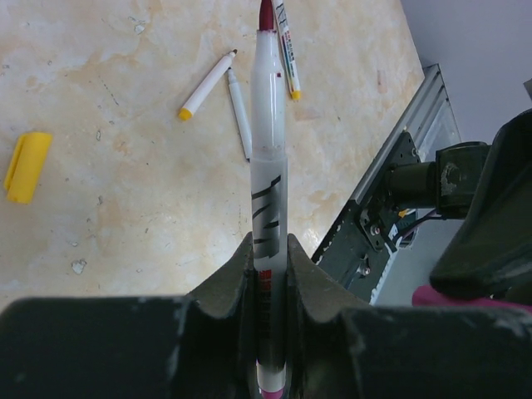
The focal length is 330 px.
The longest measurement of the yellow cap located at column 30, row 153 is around 1.6 inches.
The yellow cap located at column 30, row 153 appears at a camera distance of 7.1 inches.
